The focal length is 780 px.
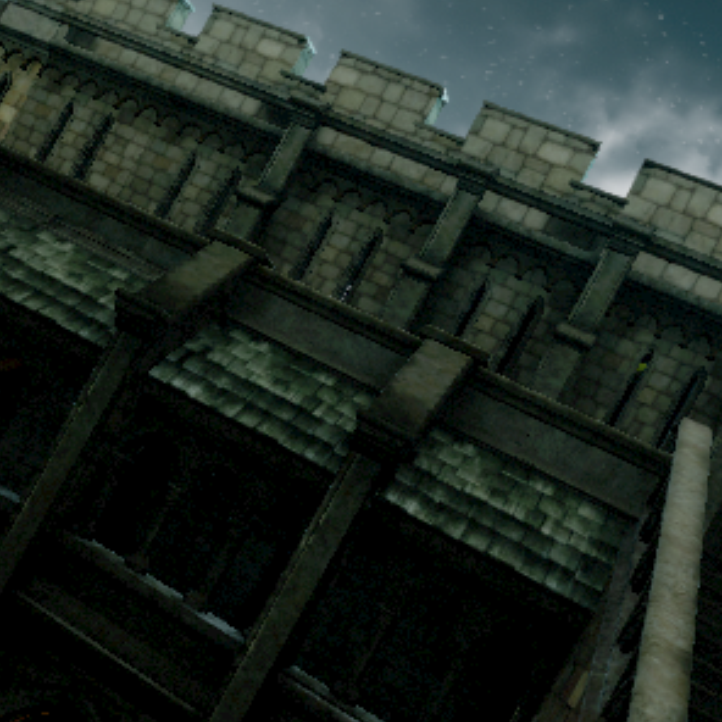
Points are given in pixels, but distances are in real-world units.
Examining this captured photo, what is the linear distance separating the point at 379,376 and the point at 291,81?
25.4 feet

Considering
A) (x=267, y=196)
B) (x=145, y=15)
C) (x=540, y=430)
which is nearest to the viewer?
(x=540, y=430)

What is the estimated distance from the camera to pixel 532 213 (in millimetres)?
14871

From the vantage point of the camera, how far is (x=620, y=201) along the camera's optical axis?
14728 mm

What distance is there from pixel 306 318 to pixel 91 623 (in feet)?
17.2

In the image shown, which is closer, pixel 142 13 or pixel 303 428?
pixel 303 428

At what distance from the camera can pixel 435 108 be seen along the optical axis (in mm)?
15890

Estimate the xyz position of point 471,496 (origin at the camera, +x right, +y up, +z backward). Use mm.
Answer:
(1314, -1730, -9829)

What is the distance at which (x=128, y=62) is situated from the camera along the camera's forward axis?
16.8 metres

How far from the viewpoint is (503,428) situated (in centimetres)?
1084

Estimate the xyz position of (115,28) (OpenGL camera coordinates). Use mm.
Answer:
(-5265, 6873, -16888)

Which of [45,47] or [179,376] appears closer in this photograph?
[179,376]

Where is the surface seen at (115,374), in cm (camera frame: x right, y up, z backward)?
(-322, -20, -987)

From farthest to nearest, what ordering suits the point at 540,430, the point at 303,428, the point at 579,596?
the point at 540,430
the point at 303,428
the point at 579,596

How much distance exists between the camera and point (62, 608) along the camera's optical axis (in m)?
9.41

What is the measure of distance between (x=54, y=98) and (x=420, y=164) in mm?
8137

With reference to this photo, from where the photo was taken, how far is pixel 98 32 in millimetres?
17000

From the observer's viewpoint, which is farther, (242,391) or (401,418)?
(242,391)

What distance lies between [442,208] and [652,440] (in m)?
5.50

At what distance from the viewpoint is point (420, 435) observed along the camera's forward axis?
944 centimetres

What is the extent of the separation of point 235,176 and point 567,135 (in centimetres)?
622

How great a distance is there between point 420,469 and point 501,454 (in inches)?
47.8

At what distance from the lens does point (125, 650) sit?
9.19 metres
